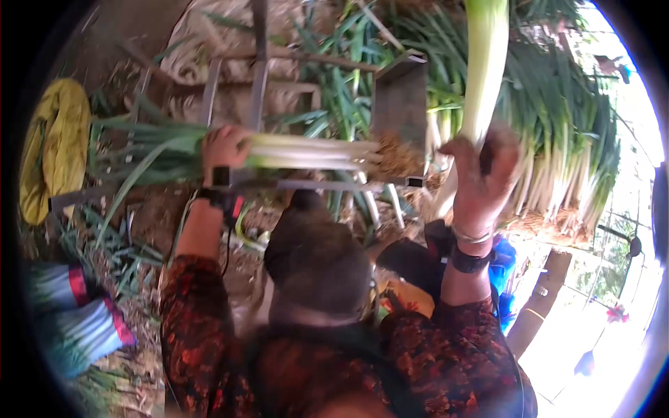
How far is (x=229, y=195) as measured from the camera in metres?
0.340

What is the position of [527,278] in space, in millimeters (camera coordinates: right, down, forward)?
(1462, 502, 1170)

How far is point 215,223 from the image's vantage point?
0.311 meters

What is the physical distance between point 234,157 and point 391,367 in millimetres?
396

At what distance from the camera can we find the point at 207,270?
0.898 feet

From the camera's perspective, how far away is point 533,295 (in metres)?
1.376

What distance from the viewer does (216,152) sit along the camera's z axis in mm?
332

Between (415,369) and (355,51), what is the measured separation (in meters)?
0.784

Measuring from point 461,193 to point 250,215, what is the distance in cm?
59.9

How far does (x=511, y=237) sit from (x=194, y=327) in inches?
57.38

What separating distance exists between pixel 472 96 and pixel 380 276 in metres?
0.749

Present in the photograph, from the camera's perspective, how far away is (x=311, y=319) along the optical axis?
0.203 metres

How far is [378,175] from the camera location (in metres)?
0.493

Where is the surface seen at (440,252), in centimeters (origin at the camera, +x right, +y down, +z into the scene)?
(13.4, 5.2, 27.0)

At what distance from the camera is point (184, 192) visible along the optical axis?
55.7cm

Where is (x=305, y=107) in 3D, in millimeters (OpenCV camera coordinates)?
(-116, -336, 610)

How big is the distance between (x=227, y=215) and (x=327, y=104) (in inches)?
17.75

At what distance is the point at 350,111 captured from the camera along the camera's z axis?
61.9 cm
